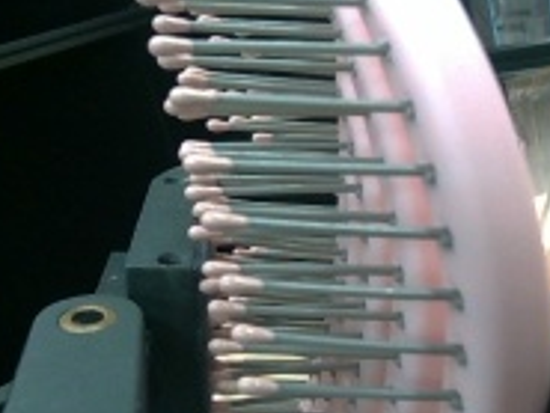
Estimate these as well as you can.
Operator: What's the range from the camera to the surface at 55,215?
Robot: Close to 1.224 m.
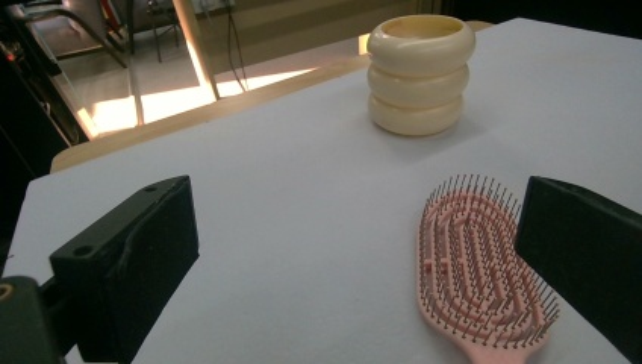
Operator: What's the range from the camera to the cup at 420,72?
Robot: Close to 0.301 m.
